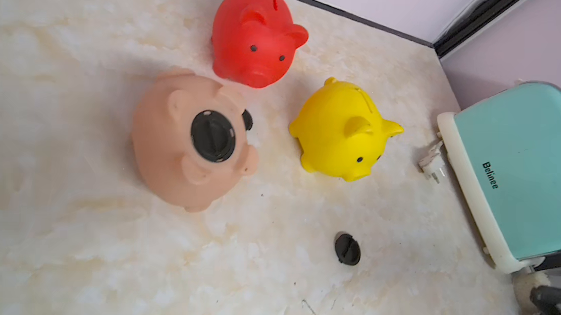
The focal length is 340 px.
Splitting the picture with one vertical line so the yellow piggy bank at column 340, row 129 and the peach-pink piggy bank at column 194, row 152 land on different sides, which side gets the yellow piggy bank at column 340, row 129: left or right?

right

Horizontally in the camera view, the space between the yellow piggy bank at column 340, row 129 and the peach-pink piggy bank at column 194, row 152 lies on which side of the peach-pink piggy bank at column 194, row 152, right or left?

right

